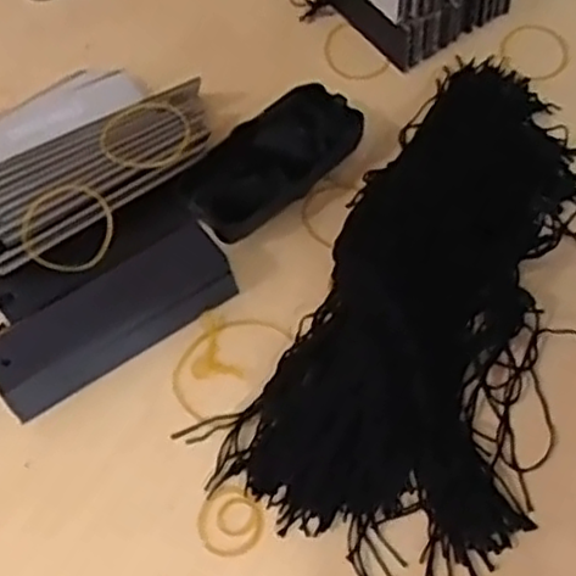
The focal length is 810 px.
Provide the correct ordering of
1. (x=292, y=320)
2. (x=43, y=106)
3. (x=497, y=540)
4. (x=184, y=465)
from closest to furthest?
(x=497, y=540)
(x=184, y=465)
(x=292, y=320)
(x=43, y=106)

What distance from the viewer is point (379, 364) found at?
1.281ft

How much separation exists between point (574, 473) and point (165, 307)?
21.9 centimetres

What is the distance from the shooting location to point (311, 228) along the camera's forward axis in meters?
0.46

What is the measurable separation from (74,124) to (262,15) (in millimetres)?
153

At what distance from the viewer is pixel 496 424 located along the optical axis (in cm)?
37.9

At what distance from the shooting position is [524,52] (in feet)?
1.71

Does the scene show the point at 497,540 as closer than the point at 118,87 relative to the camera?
Yes

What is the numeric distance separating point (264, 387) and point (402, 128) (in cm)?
19.0

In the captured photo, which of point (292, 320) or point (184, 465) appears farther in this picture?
point (292, 320)

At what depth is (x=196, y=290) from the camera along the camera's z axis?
423 mm

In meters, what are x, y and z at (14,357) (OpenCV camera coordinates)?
(-0.130, 0.034, 0.403)

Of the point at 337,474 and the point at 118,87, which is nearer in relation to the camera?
the point at 337,474

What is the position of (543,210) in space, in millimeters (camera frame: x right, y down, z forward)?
(144, -44, 448)

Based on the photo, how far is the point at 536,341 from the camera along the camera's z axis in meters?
0.40

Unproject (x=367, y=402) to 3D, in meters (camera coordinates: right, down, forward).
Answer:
(0.038, 0.055, 0.381)

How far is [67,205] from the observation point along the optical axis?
0.45 meters

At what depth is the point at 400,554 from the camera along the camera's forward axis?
1.152 feet

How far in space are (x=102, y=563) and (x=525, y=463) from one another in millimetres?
199

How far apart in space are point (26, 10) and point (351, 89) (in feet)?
0.78

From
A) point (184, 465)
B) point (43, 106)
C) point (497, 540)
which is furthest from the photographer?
point (43, 106)

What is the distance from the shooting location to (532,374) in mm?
390

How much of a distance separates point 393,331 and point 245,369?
3.06 inches
